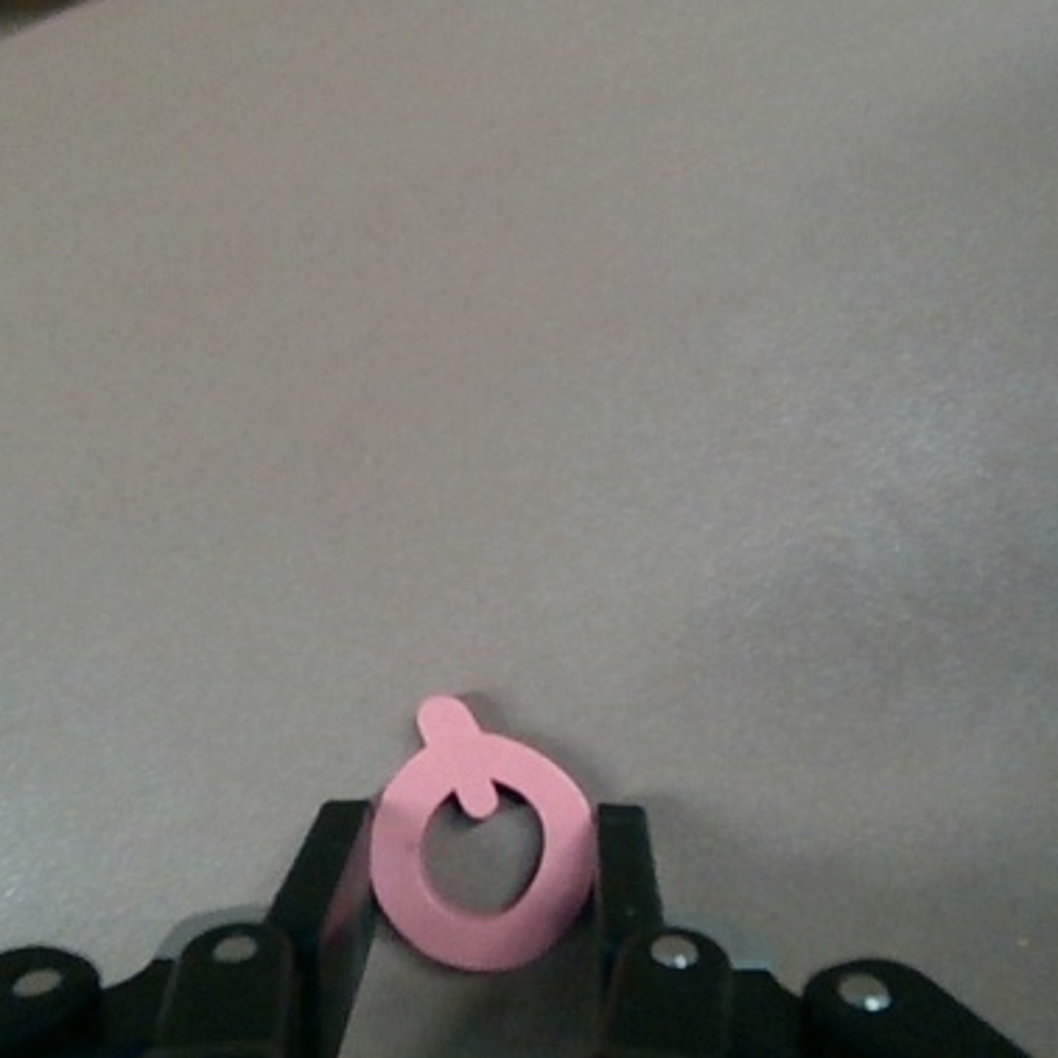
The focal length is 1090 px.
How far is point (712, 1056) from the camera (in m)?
0.10
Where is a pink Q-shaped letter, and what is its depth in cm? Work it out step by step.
Pixel: (463, 759)
Opposite edges: (386, 789), (574, 915)
Apparent span = sqrt((574 - 386)^2 + (915 - 789)^2) = 226 px
True span: about 3.3 cm
Distance = focal length * true span / apparent span = 1090 * 3.3 / 226 = 15.9 cm
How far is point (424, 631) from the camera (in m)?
0.17
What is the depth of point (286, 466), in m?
0.18
